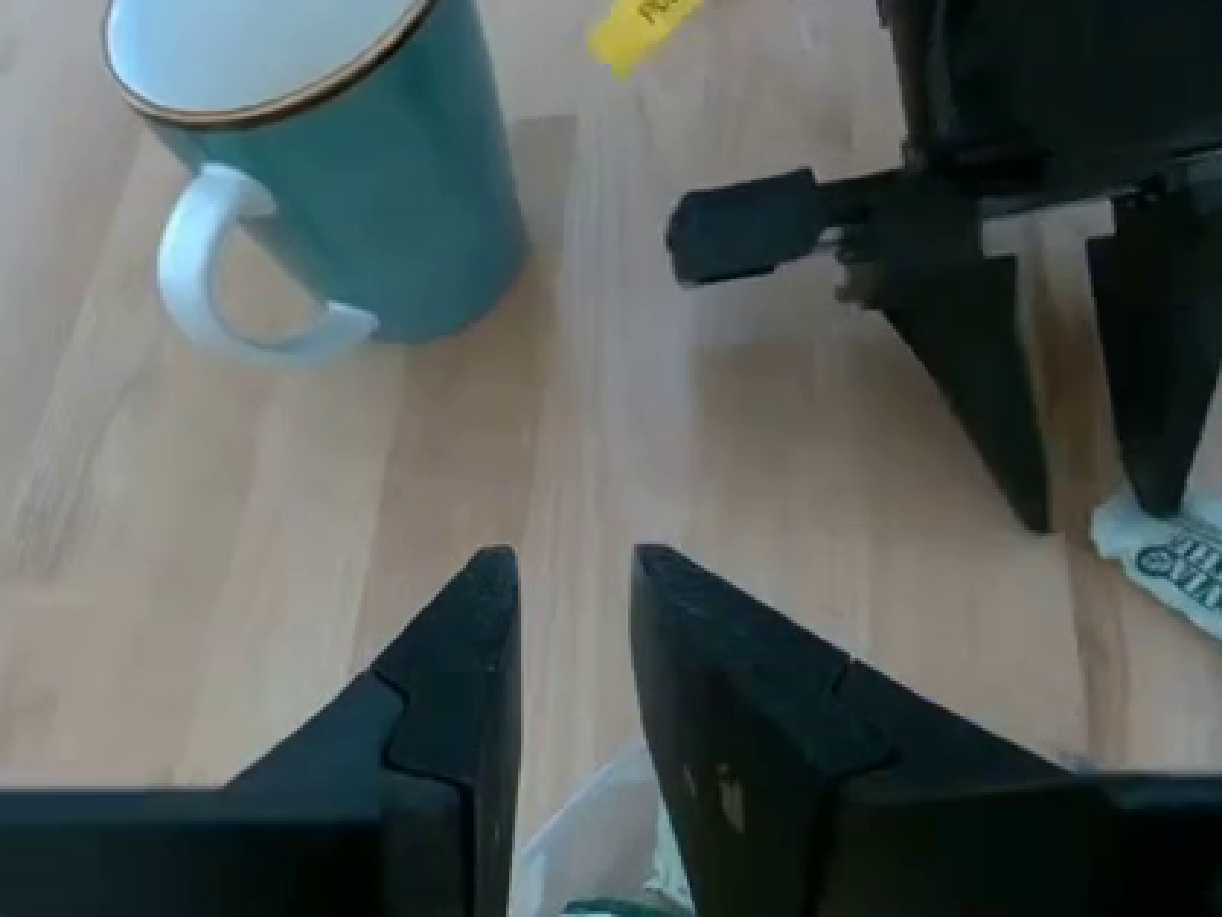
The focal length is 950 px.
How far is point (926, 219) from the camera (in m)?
0.213
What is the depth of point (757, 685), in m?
0.071
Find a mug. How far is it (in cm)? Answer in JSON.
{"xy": [292, 36], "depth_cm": 21.8}
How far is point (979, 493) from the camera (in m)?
0.245
